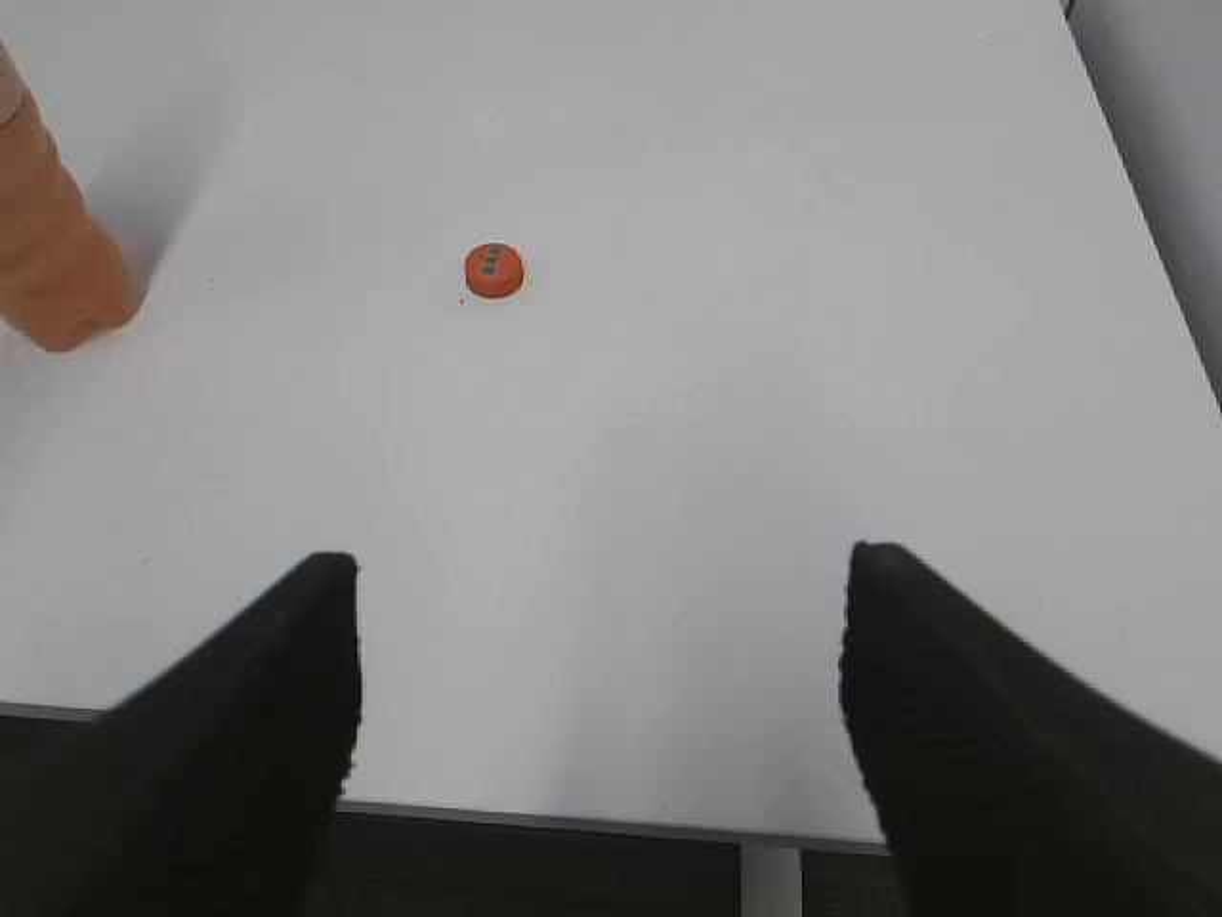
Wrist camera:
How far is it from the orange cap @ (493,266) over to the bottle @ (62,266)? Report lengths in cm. 19.2 cm
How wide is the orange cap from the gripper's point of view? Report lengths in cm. 2.9 cm
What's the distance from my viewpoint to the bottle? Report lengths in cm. 42.1 cm
